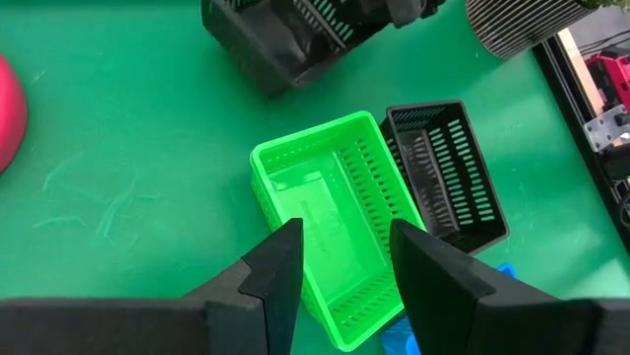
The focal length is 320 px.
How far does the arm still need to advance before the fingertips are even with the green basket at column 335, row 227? ~0.167 m
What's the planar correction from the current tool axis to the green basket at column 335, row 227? 0.005 m to the right, 0.087 m down
